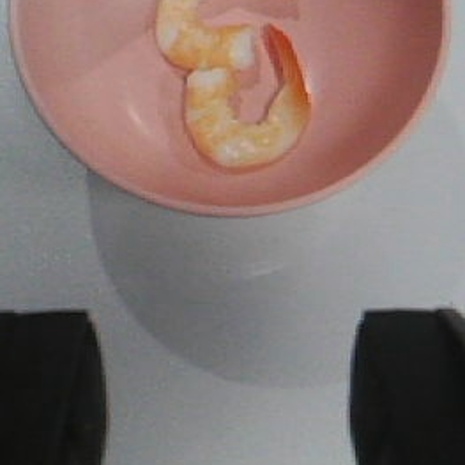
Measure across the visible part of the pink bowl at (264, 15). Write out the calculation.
Physical span ≈ 13.5 cm
Opposite edges: (11, 15), (446, 15)
Span in the image = 446 − 11 = 435 px
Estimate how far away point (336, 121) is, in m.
0.30
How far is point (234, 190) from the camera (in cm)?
28.9
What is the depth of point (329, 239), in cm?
30.7
